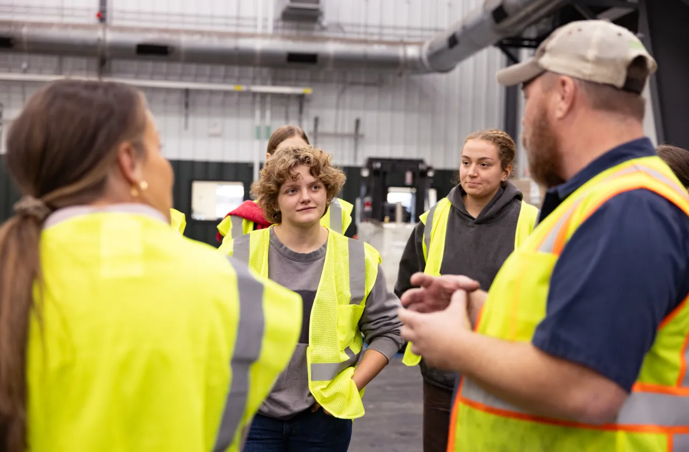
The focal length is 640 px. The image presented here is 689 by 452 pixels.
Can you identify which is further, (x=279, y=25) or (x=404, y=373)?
(x=279, y=25)

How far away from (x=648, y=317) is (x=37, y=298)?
93 cm

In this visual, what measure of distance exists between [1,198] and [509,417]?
11030 mm

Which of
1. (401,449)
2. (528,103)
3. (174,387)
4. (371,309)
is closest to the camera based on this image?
(174,387)

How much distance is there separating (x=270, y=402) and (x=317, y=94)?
980cm

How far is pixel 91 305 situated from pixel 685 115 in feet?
22.8

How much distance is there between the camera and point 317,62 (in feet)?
34.1

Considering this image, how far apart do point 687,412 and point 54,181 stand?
3.75 ft

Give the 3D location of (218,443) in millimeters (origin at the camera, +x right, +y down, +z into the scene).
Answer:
(-206, 354, 1046)

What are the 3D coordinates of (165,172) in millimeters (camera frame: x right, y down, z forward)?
(-303, -91, 1085)

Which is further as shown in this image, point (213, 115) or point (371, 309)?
point (213, 115)

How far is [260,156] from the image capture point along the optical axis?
11.2m

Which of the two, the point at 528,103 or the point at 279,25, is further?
the point at 279,25

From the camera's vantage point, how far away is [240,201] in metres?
11.3

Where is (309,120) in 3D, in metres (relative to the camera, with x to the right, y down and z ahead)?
(-0.63, -1.88, 11.37)

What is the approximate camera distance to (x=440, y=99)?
11.8 m

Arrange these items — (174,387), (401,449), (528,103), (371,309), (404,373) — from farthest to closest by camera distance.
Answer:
(404,373), (401,449), (371,309), (528,103), (174,387)

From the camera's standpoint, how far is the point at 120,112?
1.00 meters

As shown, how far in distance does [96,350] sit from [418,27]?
11.5 meters

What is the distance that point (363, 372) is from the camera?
7.12ft

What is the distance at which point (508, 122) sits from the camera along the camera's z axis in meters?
11.4

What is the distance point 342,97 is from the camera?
37.6ft

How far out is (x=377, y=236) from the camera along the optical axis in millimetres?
8383
